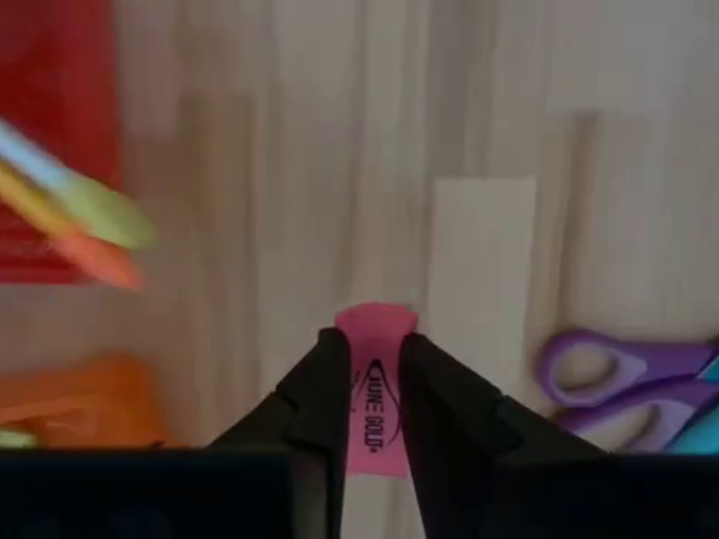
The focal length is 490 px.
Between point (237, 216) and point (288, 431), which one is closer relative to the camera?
point (288, 431)

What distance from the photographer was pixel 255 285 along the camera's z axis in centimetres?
18.9

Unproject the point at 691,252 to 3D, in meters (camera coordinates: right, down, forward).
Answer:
(0.141, -0.007, 0.211)

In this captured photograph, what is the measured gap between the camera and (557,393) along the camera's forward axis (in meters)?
0.216

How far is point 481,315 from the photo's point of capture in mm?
205

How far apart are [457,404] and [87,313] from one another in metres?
0.164

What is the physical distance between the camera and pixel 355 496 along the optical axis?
220 mm

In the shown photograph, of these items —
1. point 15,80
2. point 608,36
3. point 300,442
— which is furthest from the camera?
point 608,36

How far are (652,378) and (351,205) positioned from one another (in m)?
0.151

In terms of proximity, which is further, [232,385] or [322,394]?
[232,385]

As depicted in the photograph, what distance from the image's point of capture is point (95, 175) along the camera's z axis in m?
0.165

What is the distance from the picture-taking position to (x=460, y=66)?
0.589 ft

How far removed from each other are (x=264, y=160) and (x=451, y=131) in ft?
0.233

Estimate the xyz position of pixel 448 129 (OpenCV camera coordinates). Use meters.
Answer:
(0.033, -0.053, 0.184)

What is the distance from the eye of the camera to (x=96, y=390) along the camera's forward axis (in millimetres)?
186

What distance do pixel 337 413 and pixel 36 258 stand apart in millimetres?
101

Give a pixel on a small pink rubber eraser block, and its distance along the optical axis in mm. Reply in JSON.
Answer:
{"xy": [373, 385], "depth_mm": 101}

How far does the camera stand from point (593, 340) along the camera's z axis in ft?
0.689
